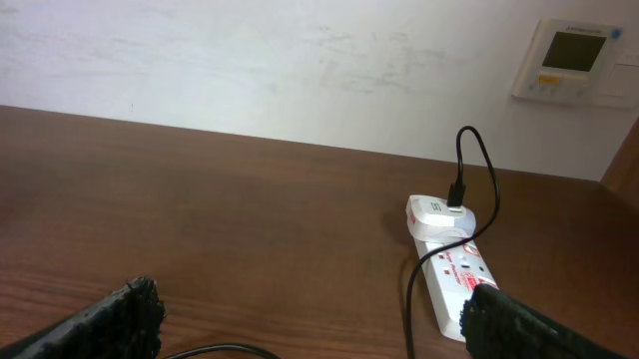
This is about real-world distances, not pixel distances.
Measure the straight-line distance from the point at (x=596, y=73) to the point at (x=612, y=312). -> 40.5 cm
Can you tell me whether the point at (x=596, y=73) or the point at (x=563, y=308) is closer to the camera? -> The point at (x=563, y=308)
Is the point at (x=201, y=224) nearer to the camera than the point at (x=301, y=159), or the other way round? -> The point at (x=201, y=224)
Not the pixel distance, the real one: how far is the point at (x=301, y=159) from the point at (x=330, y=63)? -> 17.3 cm
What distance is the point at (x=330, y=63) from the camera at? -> 55.7 cm
